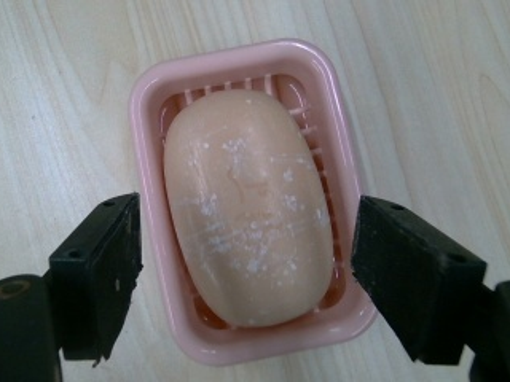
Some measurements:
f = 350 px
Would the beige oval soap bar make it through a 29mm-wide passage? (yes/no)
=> No.
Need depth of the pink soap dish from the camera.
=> About 141mm.
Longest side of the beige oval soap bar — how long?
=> About 91mm.
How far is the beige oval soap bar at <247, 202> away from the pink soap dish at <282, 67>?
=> About 59mm.
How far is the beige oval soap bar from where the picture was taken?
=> About 125mm.
